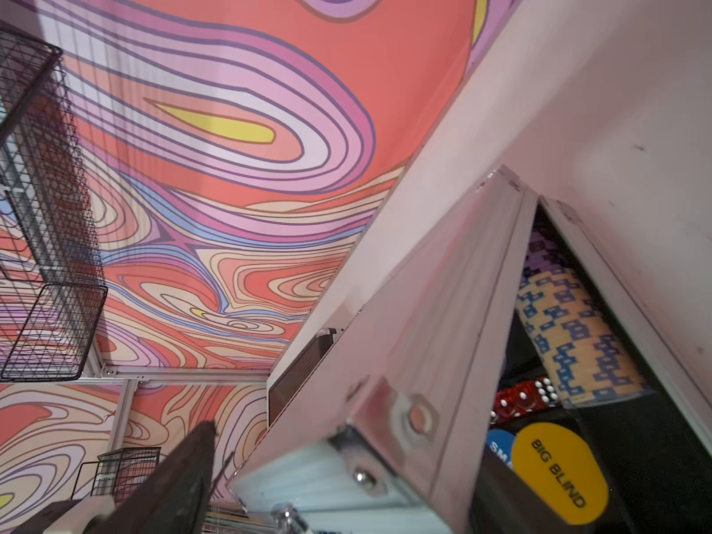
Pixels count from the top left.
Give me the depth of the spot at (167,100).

About 33.2 centimeters

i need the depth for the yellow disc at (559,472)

About 20.5 centimeters

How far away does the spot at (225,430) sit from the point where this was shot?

About 84.2 centimeters

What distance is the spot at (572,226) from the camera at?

About 20.9 centimeters

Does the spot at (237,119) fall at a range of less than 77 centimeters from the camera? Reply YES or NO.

YES

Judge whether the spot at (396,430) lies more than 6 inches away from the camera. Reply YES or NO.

NO

